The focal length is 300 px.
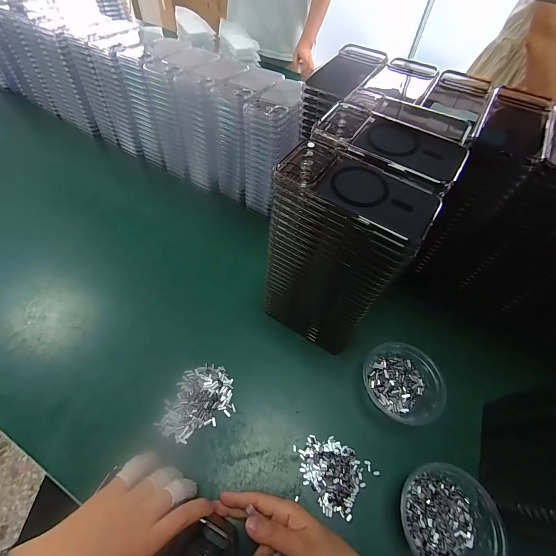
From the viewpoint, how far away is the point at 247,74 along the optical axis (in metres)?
0.567

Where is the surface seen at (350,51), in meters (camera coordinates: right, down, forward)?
(0.122, -0.379, 0.502)

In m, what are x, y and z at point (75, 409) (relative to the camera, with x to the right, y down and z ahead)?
(-0.285, 0.185, 0.421)

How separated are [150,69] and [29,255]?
0.414 meters

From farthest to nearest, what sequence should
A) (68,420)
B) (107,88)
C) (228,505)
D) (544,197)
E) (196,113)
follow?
(107,88), (196,113), (544,197), (68,420), (228,505)

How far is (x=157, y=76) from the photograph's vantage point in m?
0.572

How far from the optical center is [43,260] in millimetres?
555

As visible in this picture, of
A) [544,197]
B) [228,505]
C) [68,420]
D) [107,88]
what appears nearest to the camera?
[228,505]

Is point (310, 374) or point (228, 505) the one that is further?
point (310, 374)

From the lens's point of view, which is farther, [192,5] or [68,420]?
[192,5]

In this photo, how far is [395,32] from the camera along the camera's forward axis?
127.0 cm

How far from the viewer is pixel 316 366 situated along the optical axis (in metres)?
0.471

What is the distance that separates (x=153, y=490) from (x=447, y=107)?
1.972ft

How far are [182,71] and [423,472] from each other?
29.36 inches

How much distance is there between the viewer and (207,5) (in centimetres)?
133.2

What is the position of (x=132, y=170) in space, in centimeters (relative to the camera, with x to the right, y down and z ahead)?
(-36.8, -27.1, 75.6)

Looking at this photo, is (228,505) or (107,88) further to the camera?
(107,88)

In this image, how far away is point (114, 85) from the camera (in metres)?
0.636

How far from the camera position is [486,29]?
1157 mm

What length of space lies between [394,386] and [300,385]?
0.140m

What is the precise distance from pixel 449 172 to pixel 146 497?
42.9cm

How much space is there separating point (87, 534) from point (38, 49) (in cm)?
94.4

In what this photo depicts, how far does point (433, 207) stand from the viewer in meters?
0.267
